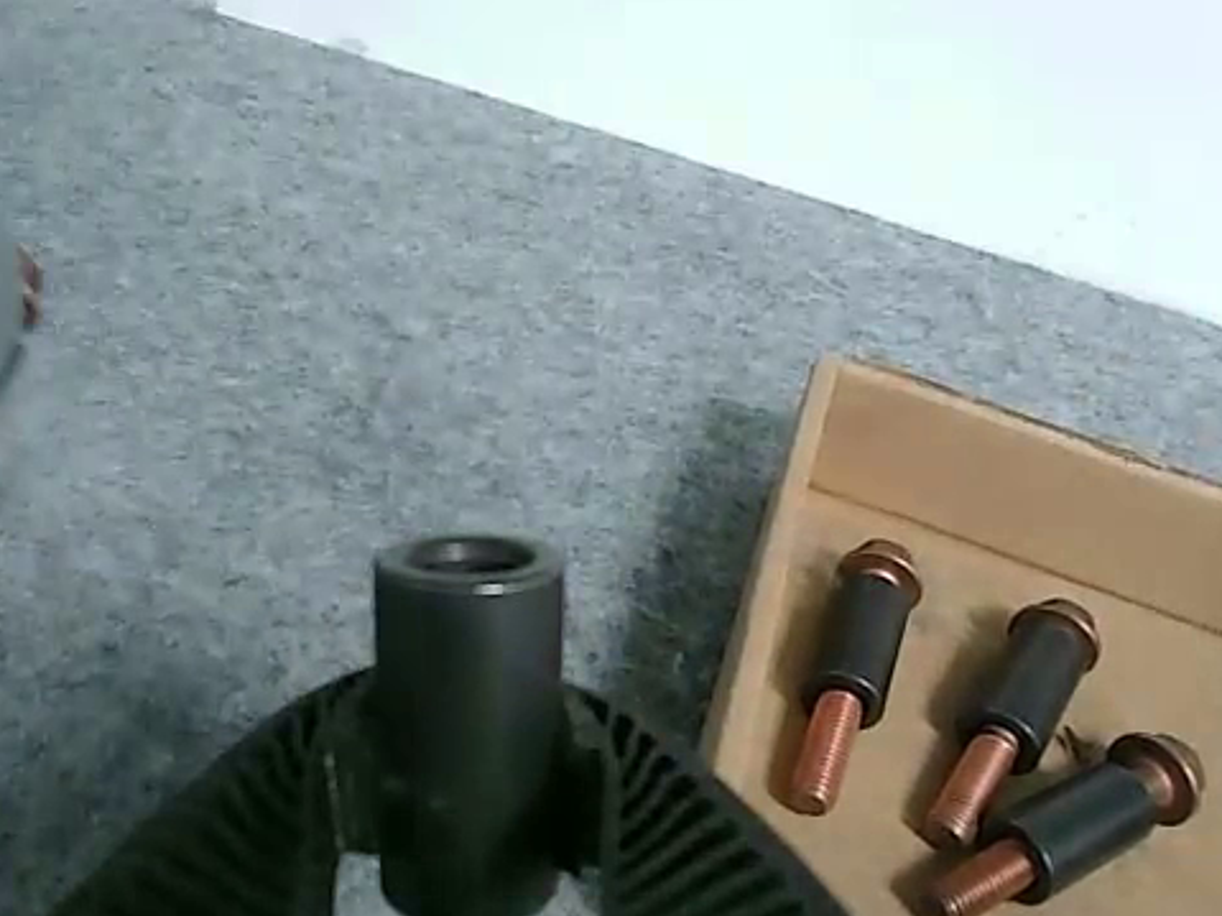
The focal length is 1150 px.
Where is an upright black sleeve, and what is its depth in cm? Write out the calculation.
Position in the image: (465, 692)
Endpoints: (366, 732), (567, 732)
Apparent size = 567 - 366 = 201 px
Real size ~ 2.1 cm
Distance from the camera = focal length * real size / apparent size = 1150 * 2.1 / 201 = 12.0 cm
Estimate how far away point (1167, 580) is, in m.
0.292
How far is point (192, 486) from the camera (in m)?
0.267
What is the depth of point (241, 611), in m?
0.244
